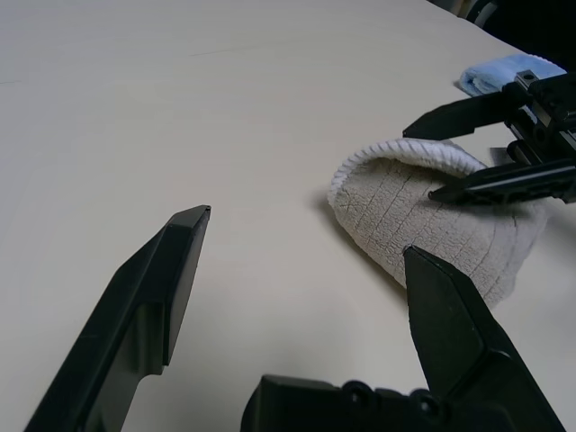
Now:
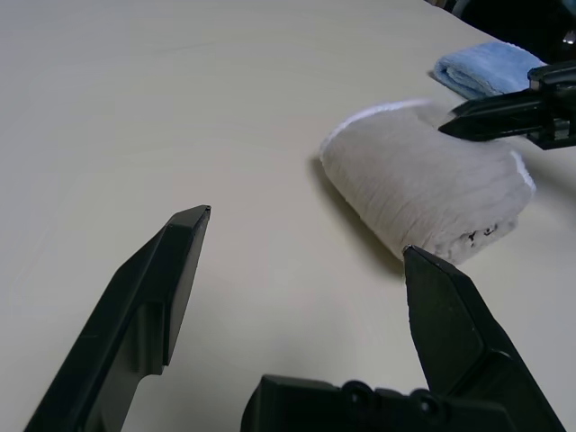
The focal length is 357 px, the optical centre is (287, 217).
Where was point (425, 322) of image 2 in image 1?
on the gripper
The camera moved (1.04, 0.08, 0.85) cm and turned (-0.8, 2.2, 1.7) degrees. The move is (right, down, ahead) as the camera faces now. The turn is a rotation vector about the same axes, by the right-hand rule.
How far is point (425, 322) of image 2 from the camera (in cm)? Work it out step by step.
Same point in image 1: it moves with the camera, so can't triangulate
Depth ≈ 10.5 cm
